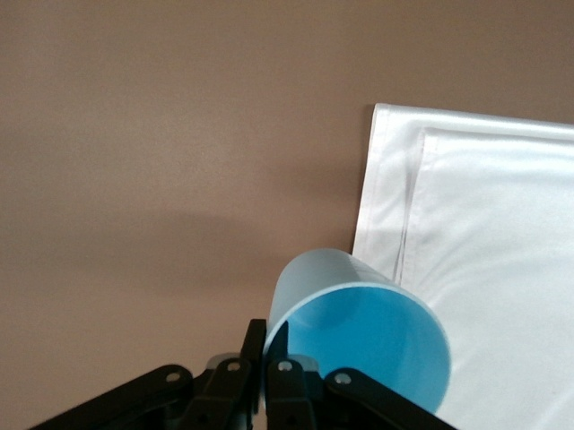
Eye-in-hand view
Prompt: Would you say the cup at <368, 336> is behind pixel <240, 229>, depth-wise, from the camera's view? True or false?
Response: False.

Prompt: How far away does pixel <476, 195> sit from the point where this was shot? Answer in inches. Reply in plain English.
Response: Pixel <476, 195> sits 11.8 in from the camera.

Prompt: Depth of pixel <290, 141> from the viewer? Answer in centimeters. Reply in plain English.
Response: In this image, the depth of pixel <290, 141> is roughly 29.9 cm.

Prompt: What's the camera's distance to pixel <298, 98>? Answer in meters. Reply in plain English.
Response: From the viewpoint of this photo, pixel <298, 98> is 0.294 m away.

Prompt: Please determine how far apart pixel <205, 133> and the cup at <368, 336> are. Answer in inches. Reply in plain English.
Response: Pixel <205, 133> and the cup at <368, 336> are 8.2 in apart.

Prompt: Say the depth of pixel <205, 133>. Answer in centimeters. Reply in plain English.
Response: Pixel <205, 133> appears at a camera distance of 29.9 cm.

